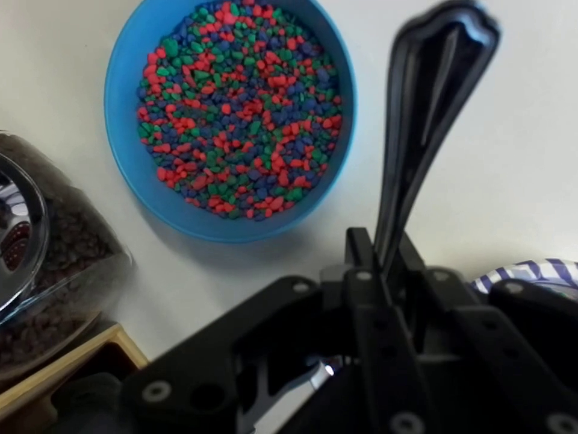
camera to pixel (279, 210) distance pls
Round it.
about 31 centimeters

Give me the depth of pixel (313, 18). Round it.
about 27 centimeters

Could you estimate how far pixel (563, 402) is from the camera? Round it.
about 7 centimeters

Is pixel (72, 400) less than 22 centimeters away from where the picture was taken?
no

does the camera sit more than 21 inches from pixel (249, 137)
no

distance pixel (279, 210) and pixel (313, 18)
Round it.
about 12 centimeters

